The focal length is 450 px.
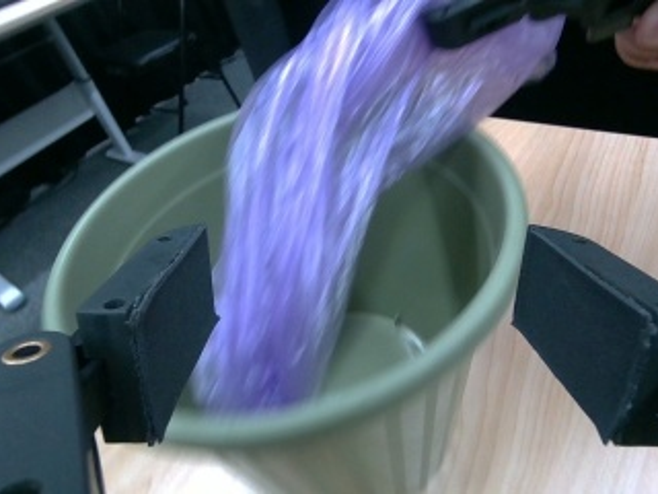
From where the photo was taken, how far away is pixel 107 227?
24.3 cm

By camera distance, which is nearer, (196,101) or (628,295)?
(628,295)

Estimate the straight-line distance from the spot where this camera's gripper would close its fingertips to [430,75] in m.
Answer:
0.133

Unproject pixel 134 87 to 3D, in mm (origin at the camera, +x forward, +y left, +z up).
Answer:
(2025, 886, 727)

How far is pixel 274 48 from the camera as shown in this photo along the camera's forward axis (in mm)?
1367

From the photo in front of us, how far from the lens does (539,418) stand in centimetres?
31.0

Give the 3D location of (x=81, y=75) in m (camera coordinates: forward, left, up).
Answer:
(1.767, 0.988, 0.685)

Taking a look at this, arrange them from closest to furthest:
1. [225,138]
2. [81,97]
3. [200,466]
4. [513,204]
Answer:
[513,204] → [225,138] → [200,466] → [81,97]

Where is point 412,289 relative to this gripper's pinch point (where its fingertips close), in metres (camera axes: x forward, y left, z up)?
(0.200, -0.049, -0.022)

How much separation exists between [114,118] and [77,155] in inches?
9.81

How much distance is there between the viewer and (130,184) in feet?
0.842

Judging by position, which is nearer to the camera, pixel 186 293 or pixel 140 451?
pixel 186 293

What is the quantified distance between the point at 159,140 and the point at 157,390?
220.1 cm

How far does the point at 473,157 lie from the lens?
0.231 m

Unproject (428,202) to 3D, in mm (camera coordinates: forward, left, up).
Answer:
(277, -62, 27)

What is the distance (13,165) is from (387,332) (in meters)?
1.873

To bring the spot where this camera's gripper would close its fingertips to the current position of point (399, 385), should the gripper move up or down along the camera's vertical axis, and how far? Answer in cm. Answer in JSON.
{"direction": "down", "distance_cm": 3.7}

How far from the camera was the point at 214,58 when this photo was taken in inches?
79.89

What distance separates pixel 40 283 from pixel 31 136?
60.9 centimetres

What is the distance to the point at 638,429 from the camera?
7.5 cm

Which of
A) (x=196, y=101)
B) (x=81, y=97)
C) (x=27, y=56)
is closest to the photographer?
(x=27, y=56)

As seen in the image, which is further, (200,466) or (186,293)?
(200,466)

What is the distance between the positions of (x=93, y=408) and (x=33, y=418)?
0.014 meters

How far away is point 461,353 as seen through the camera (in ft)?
0.485

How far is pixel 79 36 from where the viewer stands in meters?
1.840

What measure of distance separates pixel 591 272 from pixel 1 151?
205.7 cm

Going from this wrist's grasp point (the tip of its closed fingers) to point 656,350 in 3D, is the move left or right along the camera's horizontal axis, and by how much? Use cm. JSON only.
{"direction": "right", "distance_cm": 4.2}
